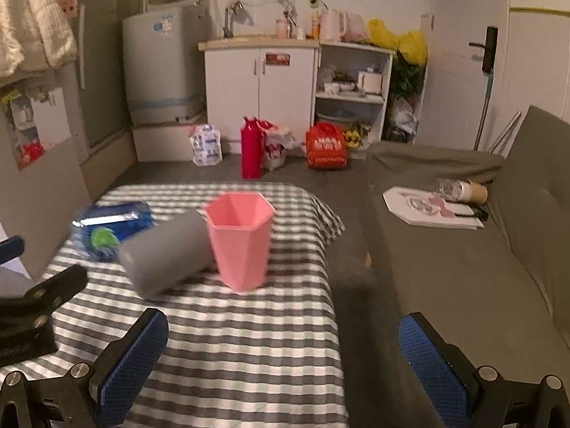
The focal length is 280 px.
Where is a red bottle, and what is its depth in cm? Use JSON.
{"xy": [251, 134], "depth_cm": 139.8}
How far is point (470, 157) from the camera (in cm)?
84.2
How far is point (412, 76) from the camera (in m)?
1.544
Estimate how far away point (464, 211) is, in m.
0.809
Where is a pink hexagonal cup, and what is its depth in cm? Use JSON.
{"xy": [238, 218], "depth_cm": 29.3}
